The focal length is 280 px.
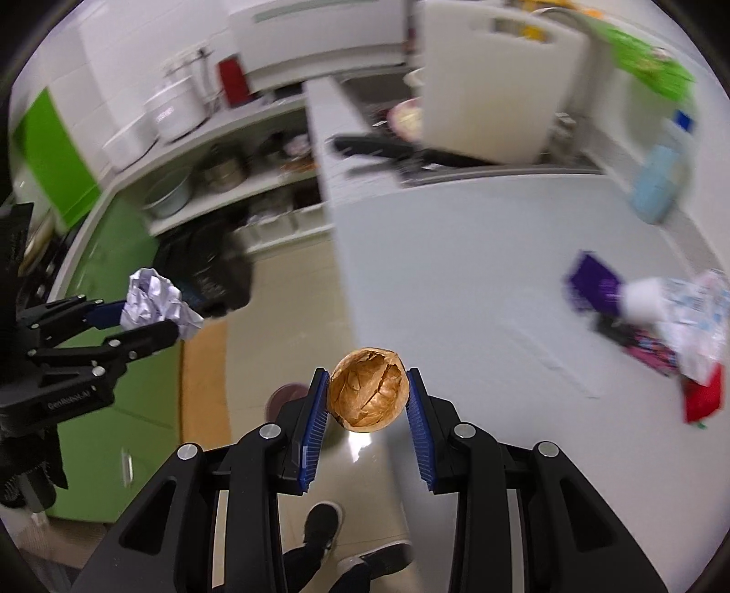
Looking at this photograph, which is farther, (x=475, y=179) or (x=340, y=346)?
(x=340, y=346)

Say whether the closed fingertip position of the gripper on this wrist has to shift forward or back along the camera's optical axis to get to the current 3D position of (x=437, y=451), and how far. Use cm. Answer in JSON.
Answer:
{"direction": "back", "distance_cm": 6.0}

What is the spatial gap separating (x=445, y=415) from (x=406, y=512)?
0.123 meters

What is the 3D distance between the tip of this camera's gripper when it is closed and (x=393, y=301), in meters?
0.116

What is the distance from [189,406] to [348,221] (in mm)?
1205

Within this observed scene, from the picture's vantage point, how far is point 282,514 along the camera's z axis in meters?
0.791

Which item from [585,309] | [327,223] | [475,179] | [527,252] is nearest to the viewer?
[585,309]

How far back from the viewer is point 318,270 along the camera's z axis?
4.356 ft

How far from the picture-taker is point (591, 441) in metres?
0.152

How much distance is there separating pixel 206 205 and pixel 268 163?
1.131 ft

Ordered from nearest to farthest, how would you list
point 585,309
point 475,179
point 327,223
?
point 585,309, point 475,179, point 327,223

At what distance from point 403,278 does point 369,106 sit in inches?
18.88

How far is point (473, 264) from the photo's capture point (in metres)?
0.246

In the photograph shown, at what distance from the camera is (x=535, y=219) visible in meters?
0.271

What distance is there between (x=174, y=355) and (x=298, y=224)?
88.3 cm

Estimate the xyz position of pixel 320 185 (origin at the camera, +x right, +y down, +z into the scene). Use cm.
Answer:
(-24.4, -64.3, 134.8)

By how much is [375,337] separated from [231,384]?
3.548 ft

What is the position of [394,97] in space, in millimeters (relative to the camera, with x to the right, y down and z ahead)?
(73, -566, 590)

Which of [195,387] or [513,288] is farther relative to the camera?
[195,387]

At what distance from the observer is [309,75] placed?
698 millimetres

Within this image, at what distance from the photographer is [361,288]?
0.805 ft

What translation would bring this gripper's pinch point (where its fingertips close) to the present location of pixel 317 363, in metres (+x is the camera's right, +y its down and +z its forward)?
(-0.198, 0.179, 0.960)

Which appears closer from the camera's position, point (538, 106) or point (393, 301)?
point (393, 301)

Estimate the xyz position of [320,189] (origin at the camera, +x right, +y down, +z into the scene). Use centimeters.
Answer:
(-24.1, -61.7, 133.9)

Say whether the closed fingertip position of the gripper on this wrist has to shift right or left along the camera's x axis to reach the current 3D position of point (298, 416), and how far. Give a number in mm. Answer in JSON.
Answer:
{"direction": "left", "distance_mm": 24}

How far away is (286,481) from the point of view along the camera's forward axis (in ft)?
0.199

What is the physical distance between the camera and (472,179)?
31.4 centimetres
